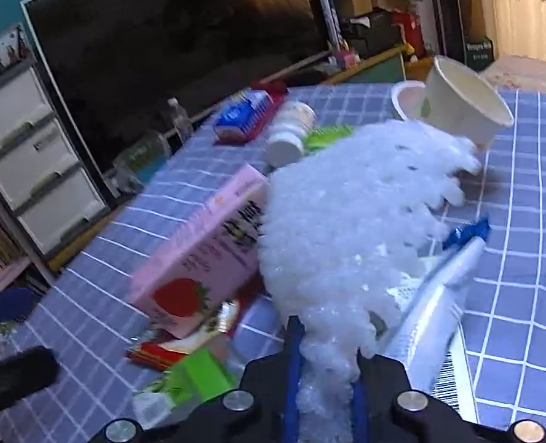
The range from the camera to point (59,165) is 47.1 inches.
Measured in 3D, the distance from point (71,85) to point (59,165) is 13.7 inches.
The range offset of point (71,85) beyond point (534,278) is 42.7 inches.
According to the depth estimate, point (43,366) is 5.0 inches from the camera.
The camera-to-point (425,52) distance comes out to 83.3 inches.
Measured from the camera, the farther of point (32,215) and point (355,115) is point (32,215).
